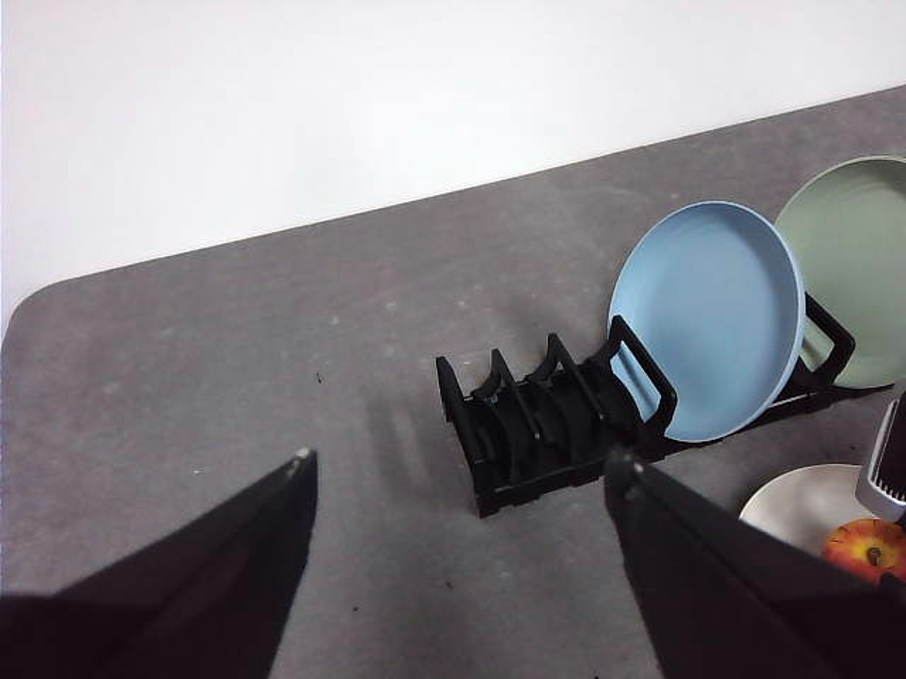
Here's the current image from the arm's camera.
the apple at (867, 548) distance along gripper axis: 23.4 cm
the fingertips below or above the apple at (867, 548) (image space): above
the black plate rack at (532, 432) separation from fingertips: 37.5 cm
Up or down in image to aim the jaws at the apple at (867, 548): down
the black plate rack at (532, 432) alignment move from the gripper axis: 5.4 cm right; 17.1 cm down
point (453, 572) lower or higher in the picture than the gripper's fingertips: lower
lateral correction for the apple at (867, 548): 26.4 cm right
